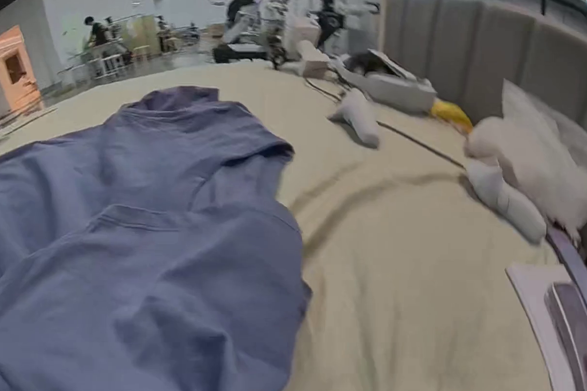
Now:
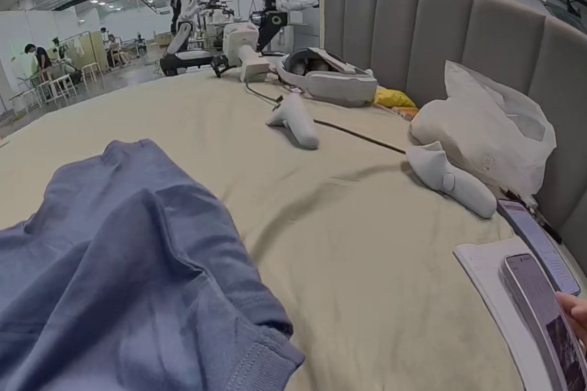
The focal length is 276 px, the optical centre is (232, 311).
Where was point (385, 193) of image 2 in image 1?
[443, 201]
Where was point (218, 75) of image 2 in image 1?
[276, 67]
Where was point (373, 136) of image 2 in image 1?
[431, 145]
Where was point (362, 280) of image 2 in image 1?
[422, 281]
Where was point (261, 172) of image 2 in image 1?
[323, 162]
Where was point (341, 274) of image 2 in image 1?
[403, 271]
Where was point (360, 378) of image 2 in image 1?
[417, 379]
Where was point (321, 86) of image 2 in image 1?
[380, 89]
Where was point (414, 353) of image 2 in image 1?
[468, 362]
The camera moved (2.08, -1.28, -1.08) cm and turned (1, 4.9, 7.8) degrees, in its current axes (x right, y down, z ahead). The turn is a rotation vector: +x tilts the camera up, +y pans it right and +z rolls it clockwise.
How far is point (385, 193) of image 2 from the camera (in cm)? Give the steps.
In image 1: (443, 201)
Lens distortion: too large to triangulate
Depth ≈ 24.5 cm
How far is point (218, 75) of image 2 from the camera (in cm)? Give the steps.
In image 1: (276, 67)
Lens distortion: too large to triangulate
Depth ≈ 64.0 cm
